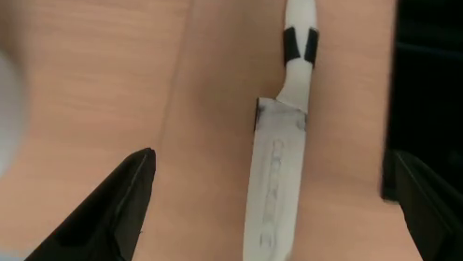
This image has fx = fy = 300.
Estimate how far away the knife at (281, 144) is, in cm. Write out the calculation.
True size: about 4.5 cm
Endpoints: (254, 141), (304, 147)
Apparent size = sqrt((304 - 254)^2 + (147 - 141)^2) = 50 px
Depth = focal length * true size / apparent size = 300 * 4.5 / 50 = 27.0 cm
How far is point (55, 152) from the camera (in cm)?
27.8
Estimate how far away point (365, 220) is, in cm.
27.2
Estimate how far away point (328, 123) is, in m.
0.289
